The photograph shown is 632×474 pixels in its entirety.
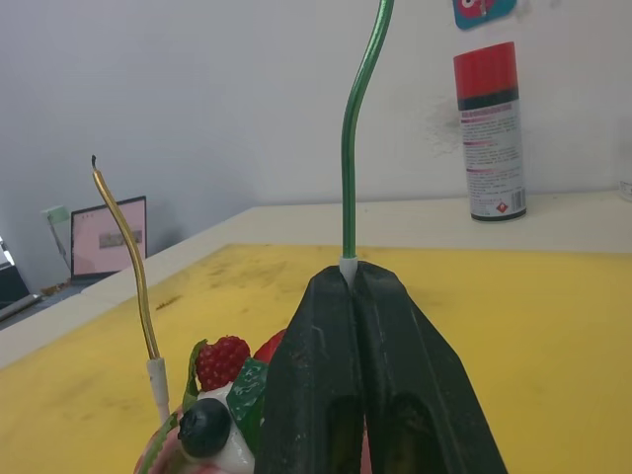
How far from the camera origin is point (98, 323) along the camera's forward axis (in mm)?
417

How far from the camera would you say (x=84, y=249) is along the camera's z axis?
1.08 m

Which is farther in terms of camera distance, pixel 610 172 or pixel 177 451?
pixel 610 172

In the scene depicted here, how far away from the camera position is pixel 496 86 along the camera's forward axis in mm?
402

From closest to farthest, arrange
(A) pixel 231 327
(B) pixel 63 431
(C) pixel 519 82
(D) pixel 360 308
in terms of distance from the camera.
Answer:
(D) pixel 360 308 < (B) pixel 63 431 < (A) pixel 231 327 < (C) pixel 519 82

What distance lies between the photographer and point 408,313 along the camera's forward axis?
72 mm

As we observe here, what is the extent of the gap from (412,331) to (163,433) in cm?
8.6

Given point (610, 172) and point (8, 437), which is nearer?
point (8, 437)

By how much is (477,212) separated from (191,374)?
406 mm

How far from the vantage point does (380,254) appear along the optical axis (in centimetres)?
39.2

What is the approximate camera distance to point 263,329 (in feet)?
1.02

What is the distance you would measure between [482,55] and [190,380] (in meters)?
0.42

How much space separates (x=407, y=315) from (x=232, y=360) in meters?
0.07

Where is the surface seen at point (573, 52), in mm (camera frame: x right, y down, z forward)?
(293, -205, 435)

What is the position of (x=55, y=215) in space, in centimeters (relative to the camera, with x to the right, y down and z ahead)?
(-76.2, -4.7, 110.3)

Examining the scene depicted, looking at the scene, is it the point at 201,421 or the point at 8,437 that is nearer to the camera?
the point at 201,421

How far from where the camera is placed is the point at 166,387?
133mm

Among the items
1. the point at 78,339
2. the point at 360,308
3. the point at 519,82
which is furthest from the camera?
the point at 519,82

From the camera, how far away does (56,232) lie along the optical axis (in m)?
1.11

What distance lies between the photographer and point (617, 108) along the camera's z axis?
42.6 cm

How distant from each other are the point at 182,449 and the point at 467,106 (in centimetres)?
42.9

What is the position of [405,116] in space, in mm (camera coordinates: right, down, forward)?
(133, -175, 578)
